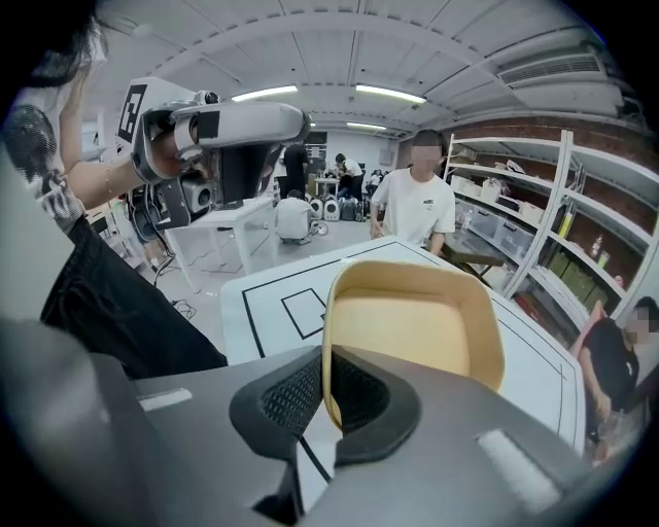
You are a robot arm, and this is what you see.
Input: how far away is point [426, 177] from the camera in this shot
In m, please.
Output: The depth is 0.711 meters.
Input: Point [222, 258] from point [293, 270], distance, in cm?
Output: About 186.9 centimeters apart.
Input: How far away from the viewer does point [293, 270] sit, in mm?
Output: Somewhere near 363 millimeters.
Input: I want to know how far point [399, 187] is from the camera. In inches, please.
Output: The camera is 32.5 inches from point [399, 187].
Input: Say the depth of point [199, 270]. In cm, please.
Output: About 158.6 centimeters from the camera.
